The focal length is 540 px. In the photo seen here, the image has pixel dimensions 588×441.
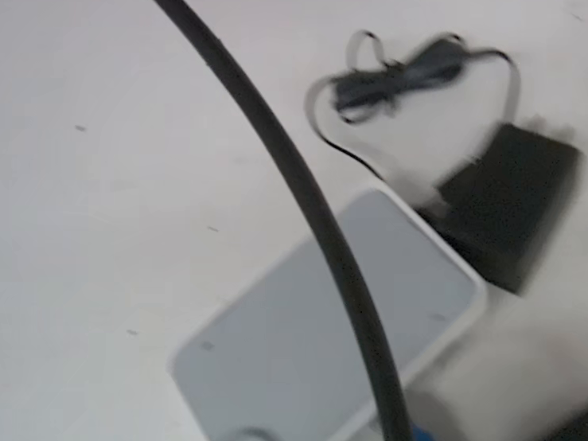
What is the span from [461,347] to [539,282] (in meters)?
0.037

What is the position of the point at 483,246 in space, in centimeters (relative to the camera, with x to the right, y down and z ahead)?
(6.5, 0.8, 17.4)

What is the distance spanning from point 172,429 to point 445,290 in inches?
4.61

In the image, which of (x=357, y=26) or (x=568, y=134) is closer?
(x=568, y=134)

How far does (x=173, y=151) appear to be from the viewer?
0.294m

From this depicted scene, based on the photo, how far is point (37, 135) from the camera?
1.117 feet

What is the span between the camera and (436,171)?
22.7 centimetres

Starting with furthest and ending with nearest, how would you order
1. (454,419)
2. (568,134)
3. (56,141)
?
(56,141) > (568,134) > (454,419)

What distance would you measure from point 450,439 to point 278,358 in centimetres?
6.4

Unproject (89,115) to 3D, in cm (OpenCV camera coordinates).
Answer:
(-10.4, -5.0, 33.4)

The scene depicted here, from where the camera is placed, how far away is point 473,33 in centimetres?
26.0

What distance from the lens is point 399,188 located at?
0.230 metres

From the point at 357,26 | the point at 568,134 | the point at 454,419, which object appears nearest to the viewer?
the point at 454,419

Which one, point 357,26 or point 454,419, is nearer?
point 454,419

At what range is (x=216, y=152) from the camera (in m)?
0.283

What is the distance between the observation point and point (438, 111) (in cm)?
24.3

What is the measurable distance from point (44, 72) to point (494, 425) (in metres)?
0.323

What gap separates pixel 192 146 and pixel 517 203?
0.170 meters

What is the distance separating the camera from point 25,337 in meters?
0.267

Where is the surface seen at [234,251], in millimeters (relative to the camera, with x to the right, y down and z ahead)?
(-23, 14, 247)

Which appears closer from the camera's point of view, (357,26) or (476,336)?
(476,336)

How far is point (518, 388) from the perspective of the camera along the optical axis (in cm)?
16.8

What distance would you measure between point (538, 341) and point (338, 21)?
19.5 centimetres
